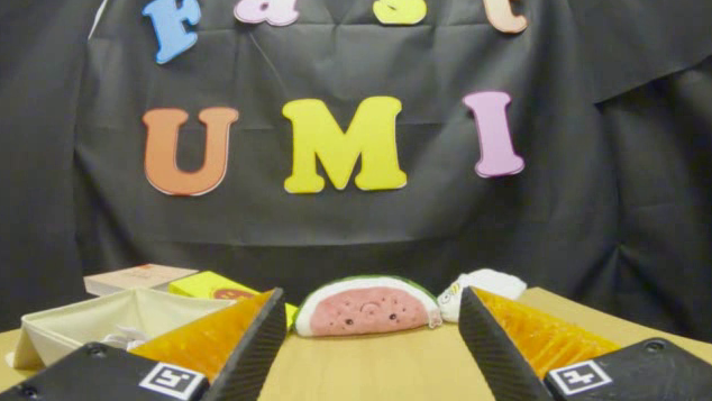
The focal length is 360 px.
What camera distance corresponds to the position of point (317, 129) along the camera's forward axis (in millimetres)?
1068

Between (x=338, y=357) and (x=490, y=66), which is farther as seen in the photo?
(x=490, y=66)

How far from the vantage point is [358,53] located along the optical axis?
1.07 m

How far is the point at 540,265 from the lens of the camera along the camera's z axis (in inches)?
39.99

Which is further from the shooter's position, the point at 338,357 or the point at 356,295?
the point at 356,295

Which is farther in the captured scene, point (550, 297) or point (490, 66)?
point (490, 66)

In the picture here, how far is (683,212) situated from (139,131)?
5.584 ft

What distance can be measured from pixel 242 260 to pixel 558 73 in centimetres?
122.1

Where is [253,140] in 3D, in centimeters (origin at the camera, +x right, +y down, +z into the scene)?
(-32.0, -20.1, 107.6)

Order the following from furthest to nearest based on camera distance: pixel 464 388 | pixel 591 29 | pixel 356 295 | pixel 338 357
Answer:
pixel 591 29 → pixel 356 295 → pixel 338 357 → pixel 464 388

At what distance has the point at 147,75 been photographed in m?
1.10

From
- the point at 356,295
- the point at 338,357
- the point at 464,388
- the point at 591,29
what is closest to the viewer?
the point at 464,388

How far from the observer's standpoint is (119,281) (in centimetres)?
67.1

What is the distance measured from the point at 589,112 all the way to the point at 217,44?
1.30 meters

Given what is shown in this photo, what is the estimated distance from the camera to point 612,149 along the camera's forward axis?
95.3 cm

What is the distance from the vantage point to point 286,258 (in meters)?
1.04

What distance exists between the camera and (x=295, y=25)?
107.8cm

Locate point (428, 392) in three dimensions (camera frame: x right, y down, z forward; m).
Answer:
(0.094, 0.326, 0.443)

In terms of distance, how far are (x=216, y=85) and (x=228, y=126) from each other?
174 millimetres

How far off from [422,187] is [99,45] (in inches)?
53.52

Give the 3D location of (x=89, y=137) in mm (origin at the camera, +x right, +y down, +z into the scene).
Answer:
(-953, -190, 1008)

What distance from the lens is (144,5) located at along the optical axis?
1103 mm

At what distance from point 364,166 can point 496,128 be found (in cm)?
43.2
